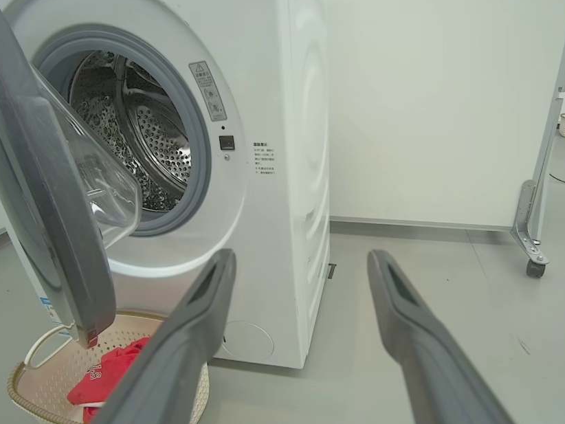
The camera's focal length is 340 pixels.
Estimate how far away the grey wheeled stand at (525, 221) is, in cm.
98.5
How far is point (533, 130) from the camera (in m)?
0.888
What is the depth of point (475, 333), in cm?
75.0
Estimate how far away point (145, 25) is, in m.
0.422
